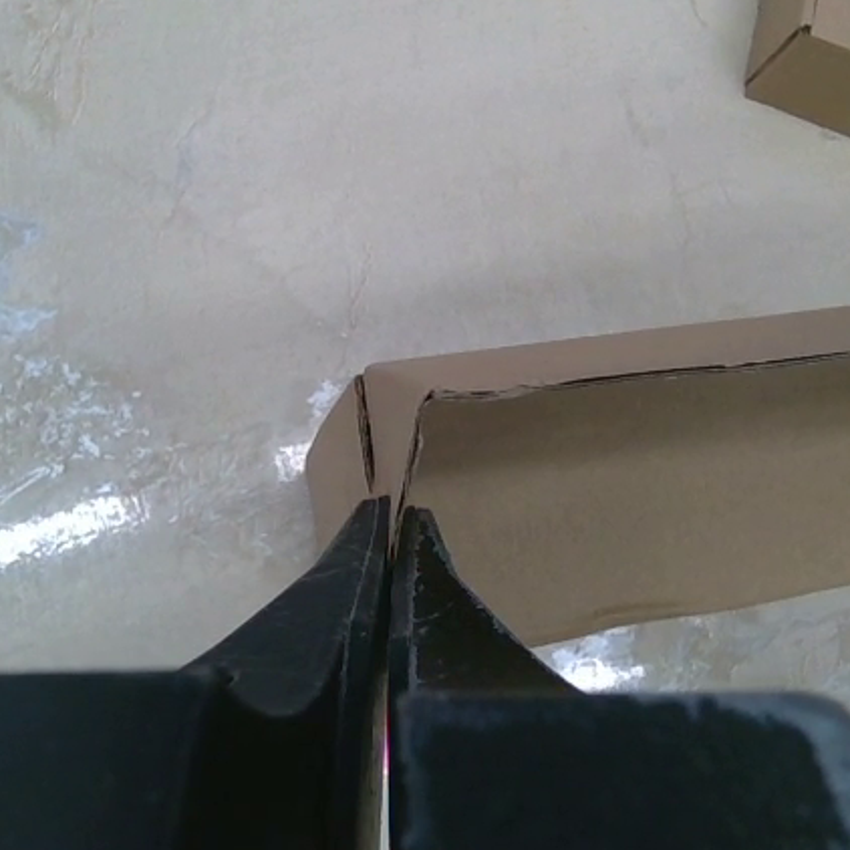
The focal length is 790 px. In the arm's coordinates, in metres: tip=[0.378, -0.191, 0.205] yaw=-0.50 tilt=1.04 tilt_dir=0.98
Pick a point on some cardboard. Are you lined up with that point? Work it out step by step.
Cardboard: pixel (613, 480)
Going straight down, the gripper lands at: (338, 534)
Offset right in the image ≈ 0.046 m
Offset up in the image ≈ 0.008 m
Image right, in the arm's axes = (cos(yaw), sin(yaw)) = (cos(-0.50), sin(-0.50)) = (0.878, -0.479)
Image up, in the arm's axes = (-sin(yaw), cos(yaw)) = (0.479, 0.878)
Move = offset right × image right + offset up × image up = 0.046 × (0.878, -0.479) + 0.008 × (0.479, 0.878) = (0.044, -0.015) m
New position = tip + move = (0.378, -0.191) + (0.044, -0.015) = (0.422, -0.206) m
Length of the move = √(0.044² + (-0.015)²) = 0.046 m
Lined up (within 0.02 m)? 0.046 ≥ 0.02, so no
